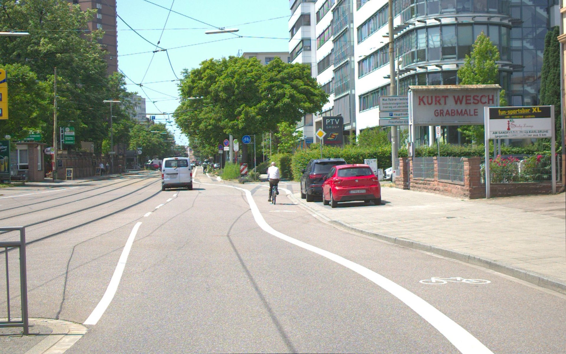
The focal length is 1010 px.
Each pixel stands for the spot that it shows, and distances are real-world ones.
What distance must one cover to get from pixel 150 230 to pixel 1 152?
2305 inches

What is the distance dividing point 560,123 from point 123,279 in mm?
22022

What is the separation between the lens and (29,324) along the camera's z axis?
8.69 meters

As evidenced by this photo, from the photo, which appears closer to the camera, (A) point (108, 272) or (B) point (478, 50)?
(A) point (108, 272)

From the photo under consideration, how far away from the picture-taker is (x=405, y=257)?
15747 millimetres

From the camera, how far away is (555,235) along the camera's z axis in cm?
1746

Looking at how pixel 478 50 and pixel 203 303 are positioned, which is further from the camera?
pixel 478 50

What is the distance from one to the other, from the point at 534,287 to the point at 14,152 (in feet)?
217

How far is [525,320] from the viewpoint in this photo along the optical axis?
9.56 metres

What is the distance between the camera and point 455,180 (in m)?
36.1

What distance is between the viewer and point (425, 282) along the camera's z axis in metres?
12.5

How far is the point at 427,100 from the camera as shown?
152 ft

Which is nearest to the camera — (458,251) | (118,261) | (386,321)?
(386,321)

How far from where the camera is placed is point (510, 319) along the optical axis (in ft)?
31.4

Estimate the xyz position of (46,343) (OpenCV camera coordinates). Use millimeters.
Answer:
(-1905, 1370, 8211)

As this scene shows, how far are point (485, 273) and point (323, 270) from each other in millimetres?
2190

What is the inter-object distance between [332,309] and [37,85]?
68142mm

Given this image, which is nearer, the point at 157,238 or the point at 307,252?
the point at 307,252

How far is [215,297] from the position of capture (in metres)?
11.1

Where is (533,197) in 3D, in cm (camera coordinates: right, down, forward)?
(747, 71, 2988)

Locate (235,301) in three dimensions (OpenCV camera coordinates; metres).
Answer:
(-0.48, 1.35, 10.79)

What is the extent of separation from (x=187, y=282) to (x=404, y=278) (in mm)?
2769

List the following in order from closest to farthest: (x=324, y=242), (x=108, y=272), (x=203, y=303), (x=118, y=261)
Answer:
(x=203, y=303)
(x=108, y=272)
(x=118, y=261)
(x=324, y=242)
